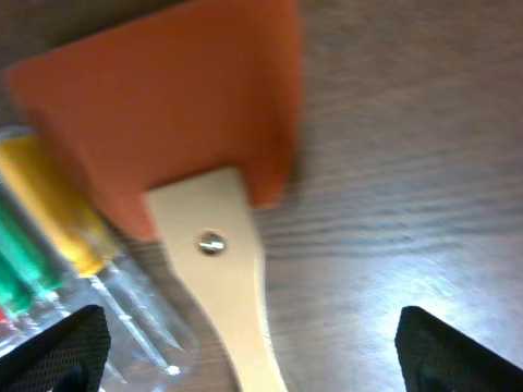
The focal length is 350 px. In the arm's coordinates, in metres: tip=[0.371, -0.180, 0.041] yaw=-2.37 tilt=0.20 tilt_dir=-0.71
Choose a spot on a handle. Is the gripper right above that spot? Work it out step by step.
Handle: pixel (199, 207)
Spot straight below the gripper: (252, 269)
Gap right in the image: about -0.018 m
Gap up in the image: about 0.023 m
Image right, in the arm's axes = (cos(yaw), sin(yaw)) = (cos(-2.37), sin(-2.37)) = (-0.717, -0.697)
Image up, in the arm's axes = (-sin(yaw), cos(yaw)) = (0.697, -0.717)
Move = gap right * image right + gap up * image up = -0.018 * (-0.717, -0.697) + 0.023 * (0.697, -0.717) = (0.029, -0.004) m
Target = tip + move = (0.371, -0.180) + (0.029, -0.004) = (0.400, -0.184) m
Distance to move = sqrt(0.029^2 + (-0.004)^2) = 0.029 m
Lined up (within 0.02 m)? 0.029 >= 0.02, so no
